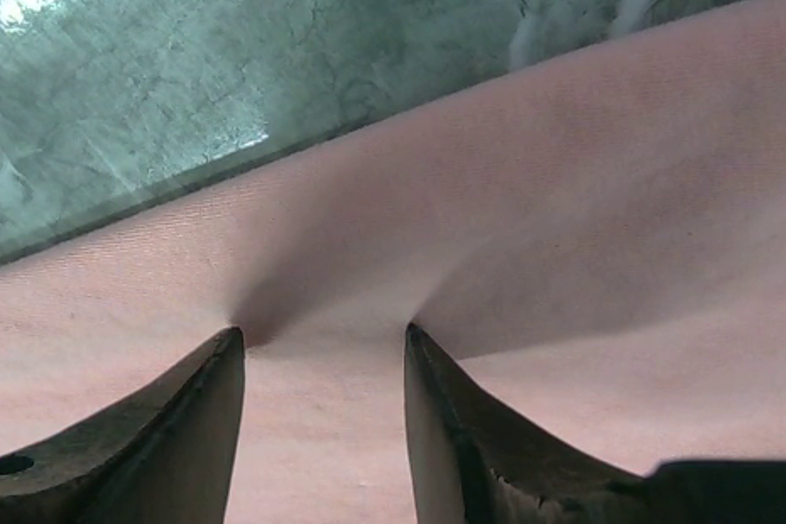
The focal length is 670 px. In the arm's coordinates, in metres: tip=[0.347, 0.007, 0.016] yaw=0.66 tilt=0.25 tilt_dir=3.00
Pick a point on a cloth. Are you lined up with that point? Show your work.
Cloth: pixel (626, 227)
Where the gripper would land: (323, 334)
Error right in the picture ≈ 0.057 m
Error up in the picture ≈ 0.037 m
Picture right, in the arm's axes = (cos(yaw), sin(yaw)) = (cos(0.66), sin(0.66)) = (0.790, 0.613)
Picture up, in the arm's axes = (-sin(yaw), cos(yaw)) = (-0.613, 0.790)
Move = error right × picture right + error up × picture up = 0.057 × (0.790, 0.613) + 0.037 × (-0.613, 0.790) = (0.022, 0.064) m
Goal = tip + move = (0.347, 0.007) + (0.022, 0.064) = (0.369, 0.071) m
Length of the move = √(0.022² + 0.064²) = 0.068 m
Lined up (within 0.02 m)? 0.068 ≥ 0.02, so no
